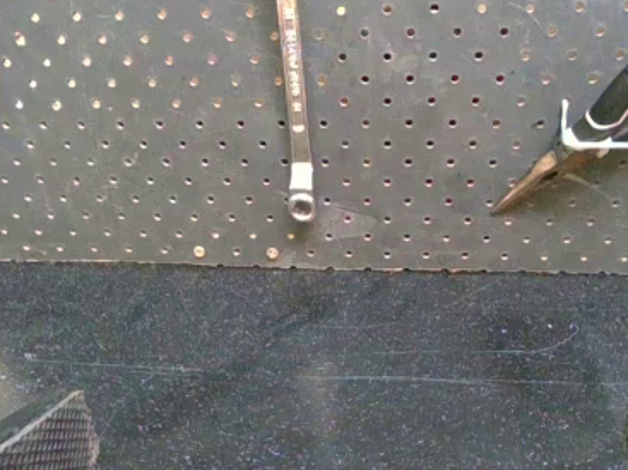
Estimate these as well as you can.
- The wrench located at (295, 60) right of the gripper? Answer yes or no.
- no
